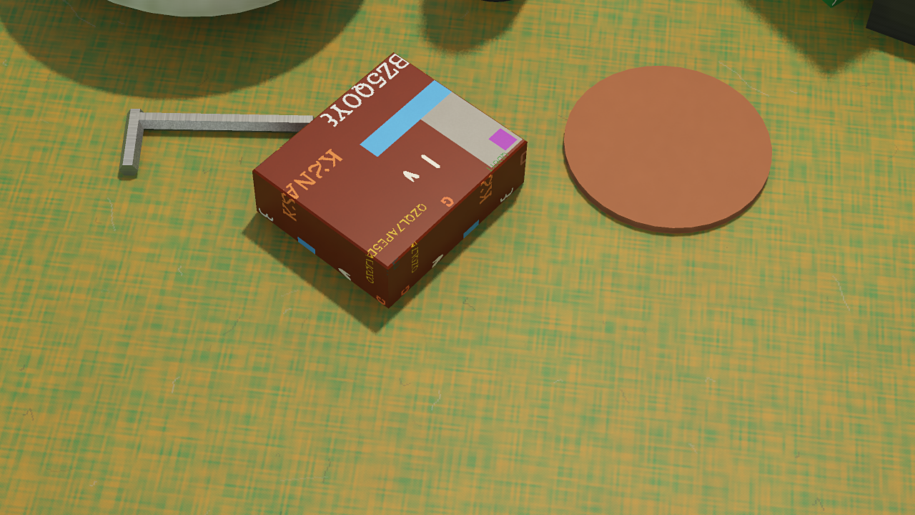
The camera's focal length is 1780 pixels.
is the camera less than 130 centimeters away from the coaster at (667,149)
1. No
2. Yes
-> 2
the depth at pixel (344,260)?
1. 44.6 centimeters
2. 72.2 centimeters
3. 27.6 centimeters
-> 2
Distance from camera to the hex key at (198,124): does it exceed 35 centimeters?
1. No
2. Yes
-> 2
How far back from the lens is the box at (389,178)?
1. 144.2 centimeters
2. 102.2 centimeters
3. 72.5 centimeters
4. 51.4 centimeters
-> 3
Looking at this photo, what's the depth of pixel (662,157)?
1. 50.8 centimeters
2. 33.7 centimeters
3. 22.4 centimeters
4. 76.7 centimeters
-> 4
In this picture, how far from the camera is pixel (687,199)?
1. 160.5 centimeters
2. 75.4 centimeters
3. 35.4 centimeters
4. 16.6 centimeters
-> 2
